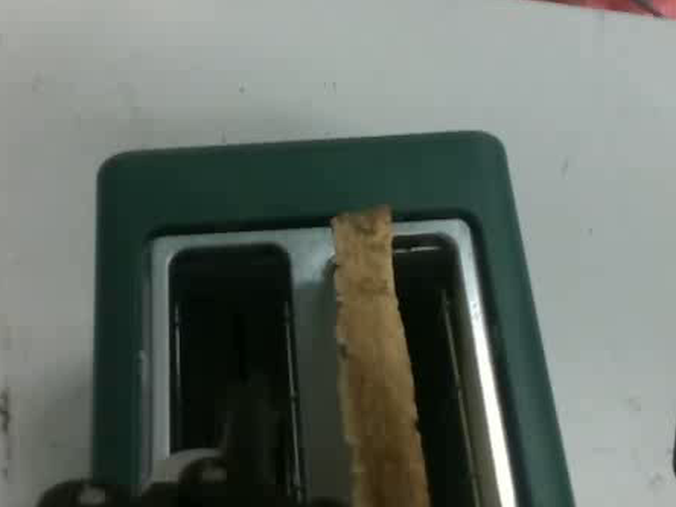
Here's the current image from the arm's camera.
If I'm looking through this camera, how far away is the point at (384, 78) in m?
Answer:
0.506 m, roughly.
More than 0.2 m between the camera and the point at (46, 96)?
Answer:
Yes.
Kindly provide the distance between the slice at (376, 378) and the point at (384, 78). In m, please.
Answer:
The distance is about 0.331 m.
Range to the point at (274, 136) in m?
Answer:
The camera is 0.486 m from the point at (274, 136).
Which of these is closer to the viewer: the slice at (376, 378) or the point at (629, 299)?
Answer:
That would be the slice at (376, 378).
